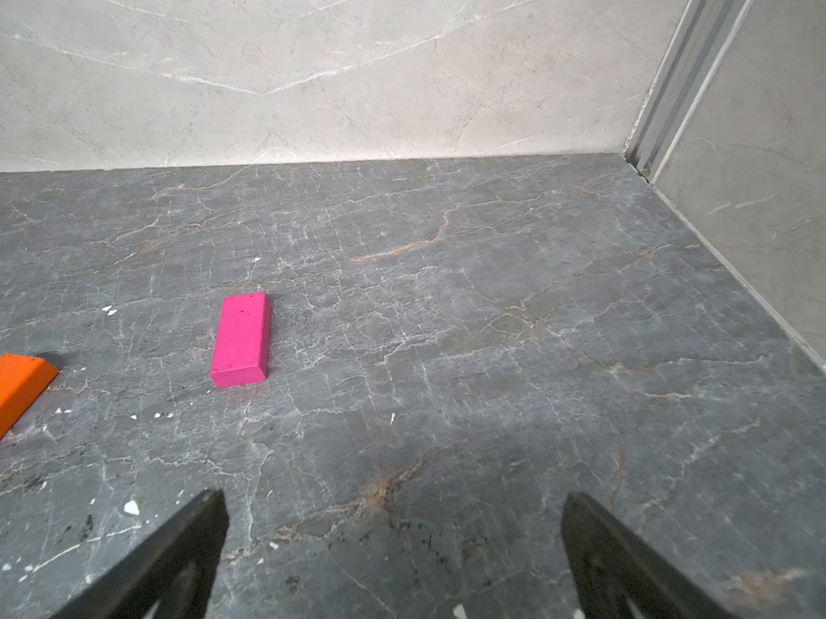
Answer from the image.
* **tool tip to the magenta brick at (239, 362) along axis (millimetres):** 108
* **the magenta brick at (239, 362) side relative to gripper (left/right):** left
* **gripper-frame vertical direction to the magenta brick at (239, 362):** down
